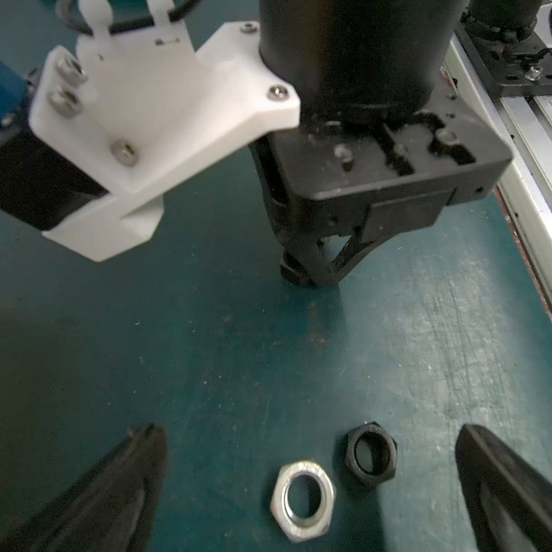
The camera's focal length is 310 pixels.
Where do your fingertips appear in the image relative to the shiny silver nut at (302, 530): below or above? In the image, the fingertips are above the shiny silver nut at (302, 530).
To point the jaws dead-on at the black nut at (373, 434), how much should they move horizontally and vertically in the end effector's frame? It's 1.0 inches right and 1.2 inches down.
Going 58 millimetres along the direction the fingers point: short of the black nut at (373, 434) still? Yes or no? No
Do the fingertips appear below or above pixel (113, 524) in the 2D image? In the 2D image, the fingertips are above pixel (113, 524).
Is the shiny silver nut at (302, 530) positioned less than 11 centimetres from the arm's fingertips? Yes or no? Yes
